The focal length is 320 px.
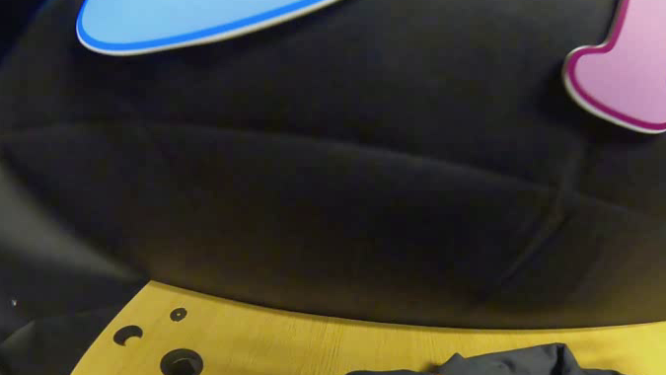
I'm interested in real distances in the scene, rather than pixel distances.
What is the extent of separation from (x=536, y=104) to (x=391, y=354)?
32.7 centimetres

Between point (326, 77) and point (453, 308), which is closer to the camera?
point (326, 77)

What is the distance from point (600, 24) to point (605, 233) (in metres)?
0.208

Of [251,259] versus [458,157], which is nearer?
[458,157]

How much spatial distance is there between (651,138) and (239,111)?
30.3 cm

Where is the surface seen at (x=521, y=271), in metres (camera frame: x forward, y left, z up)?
(0.247, -0.175, -0.087)

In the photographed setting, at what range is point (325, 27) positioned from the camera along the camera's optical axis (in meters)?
0.169

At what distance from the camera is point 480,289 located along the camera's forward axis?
0.272 meters

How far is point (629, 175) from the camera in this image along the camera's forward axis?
0.167 m

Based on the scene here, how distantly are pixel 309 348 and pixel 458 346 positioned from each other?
18.3 centimetres

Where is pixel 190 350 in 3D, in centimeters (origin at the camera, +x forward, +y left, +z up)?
(30.8, 18.8, -20.4)

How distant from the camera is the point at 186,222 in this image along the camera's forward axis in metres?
0.281

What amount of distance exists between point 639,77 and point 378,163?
0.203 metres

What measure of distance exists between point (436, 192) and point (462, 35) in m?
0.125

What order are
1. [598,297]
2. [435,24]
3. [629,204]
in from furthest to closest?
[598,297], [629,204], [435,24]

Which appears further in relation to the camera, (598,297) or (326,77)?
(598,297)

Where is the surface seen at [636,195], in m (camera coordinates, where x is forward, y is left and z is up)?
(0.173, -0.248, 0.005)

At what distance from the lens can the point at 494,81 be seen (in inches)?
6.52

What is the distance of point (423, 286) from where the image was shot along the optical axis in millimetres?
281

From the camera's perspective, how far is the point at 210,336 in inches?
13.26

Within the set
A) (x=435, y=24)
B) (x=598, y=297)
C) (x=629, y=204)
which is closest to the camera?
(x=435, y=24)

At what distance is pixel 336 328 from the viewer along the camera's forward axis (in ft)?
1.176

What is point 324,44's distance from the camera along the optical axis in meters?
0.175
